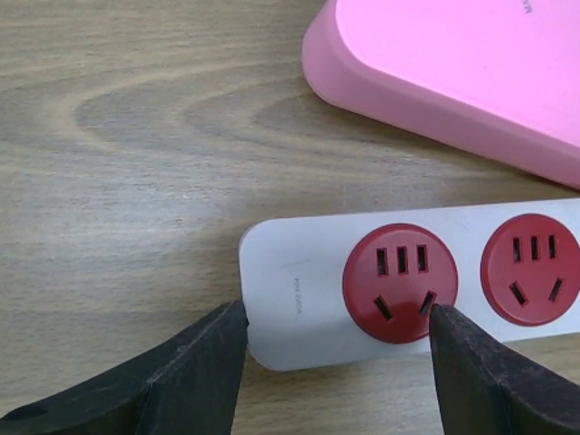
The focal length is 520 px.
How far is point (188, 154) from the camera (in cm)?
17.1
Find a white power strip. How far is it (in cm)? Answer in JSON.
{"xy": [288, 279], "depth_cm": 15.0}
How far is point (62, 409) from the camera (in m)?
0.075
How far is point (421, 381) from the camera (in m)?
0.192
